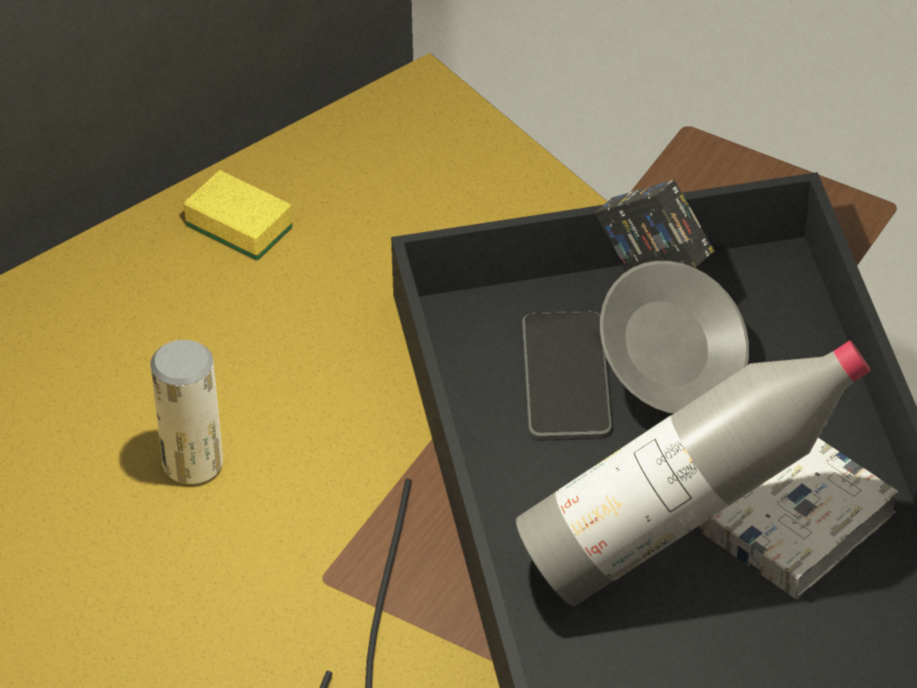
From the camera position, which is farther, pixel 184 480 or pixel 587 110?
pixel 587 110

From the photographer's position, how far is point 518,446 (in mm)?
2693

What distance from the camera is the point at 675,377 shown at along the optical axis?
8.860 feet

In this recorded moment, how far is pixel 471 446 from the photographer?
2.694m

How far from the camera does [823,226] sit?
2.799 meters

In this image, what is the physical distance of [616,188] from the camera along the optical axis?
163.22 inches

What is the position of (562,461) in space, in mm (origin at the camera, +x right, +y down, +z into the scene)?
(91, 103, 2680)

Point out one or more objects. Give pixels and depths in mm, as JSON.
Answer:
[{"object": "phone", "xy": [566, 376], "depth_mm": 2740}, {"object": "sponge", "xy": [238, 215], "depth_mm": 2860}]

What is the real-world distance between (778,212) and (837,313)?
115mm

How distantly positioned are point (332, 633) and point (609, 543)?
0.247 m

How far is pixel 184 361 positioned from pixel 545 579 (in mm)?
360

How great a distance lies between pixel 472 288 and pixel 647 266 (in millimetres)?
196

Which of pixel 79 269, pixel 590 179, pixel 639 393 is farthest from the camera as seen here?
pixel 590 179

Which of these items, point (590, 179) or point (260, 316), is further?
point (590, 179)

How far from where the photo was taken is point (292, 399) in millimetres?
2741

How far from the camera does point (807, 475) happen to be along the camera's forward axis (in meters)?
2.630

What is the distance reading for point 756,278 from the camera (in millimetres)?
2835

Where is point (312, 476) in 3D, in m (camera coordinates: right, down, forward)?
(-0.127, 0.115, 2.677)
